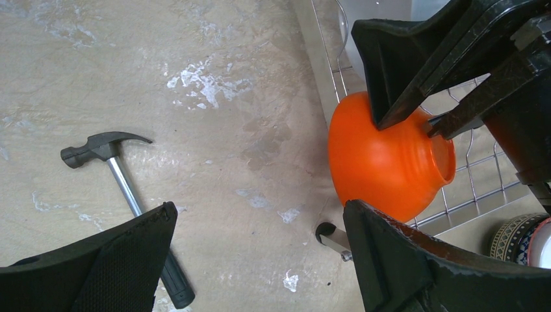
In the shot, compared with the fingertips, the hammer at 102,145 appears higher.
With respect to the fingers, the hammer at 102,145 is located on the left.
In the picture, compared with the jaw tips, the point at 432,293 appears lower.
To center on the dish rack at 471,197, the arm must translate right.
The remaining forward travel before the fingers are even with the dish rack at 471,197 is 0.116 metres.
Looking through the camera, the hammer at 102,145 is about 0.224 metres away.
